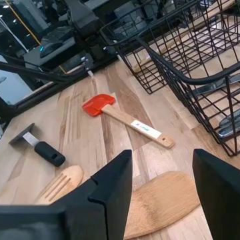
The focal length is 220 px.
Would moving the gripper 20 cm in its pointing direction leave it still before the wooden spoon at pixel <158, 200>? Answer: no
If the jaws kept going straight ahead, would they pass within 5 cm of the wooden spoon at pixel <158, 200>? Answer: no
